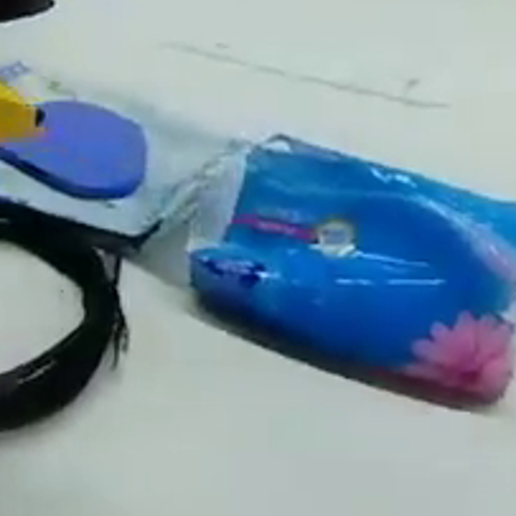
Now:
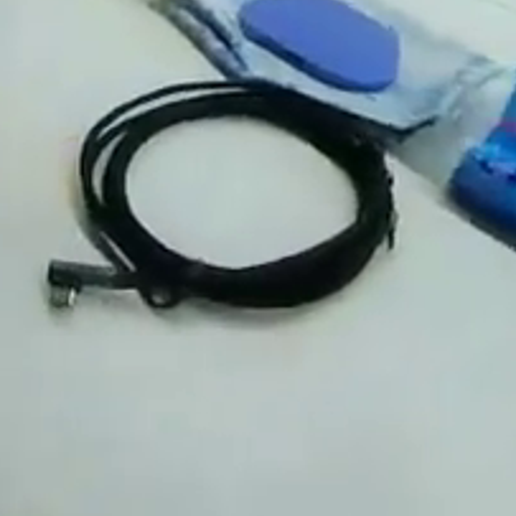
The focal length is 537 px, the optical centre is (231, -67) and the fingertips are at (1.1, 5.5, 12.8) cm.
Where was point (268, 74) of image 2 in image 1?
[5, 191]
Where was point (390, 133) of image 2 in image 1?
[124, 241]
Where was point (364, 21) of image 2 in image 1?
[114, 121]
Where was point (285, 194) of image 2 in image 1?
[20, 312]
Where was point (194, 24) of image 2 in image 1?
out of view
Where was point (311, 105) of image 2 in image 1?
[43, 219]
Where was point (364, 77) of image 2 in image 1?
[103, 183]
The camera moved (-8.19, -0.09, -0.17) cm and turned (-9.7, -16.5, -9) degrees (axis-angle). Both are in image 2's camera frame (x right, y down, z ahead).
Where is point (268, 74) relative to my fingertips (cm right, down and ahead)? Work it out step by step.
Same point in image 1: (5, 191)
Lens distortion: too large to triangulate
Depth by eye: about 29.7 cm
Right of the camera: about 2.1 cm
Down from the camera: about 8.0 cm
Offset = (right, down, depth) - fingertips = (2.1, 8.0, 29.7) - (1.1, 5.5, 12.8) = (1.0, 2.5, 16.9) cm
Between the fingers? no
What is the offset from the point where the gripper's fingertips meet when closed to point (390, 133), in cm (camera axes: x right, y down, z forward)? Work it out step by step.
Same point in image 1: (124, 241)
Lens distortion: too large to triangulate
Depth by eye: about 24.9 cm
Right of the camera: about 8.0 cm
Down from the camera: about 10.1 cm
Offset = (right, down, depth) - fingertips = (8.0, 10.1, 24.9) - (1.1, 5.5, 12.8) = (6.9, 4.6, 12.1) cm
Between the fingers? no
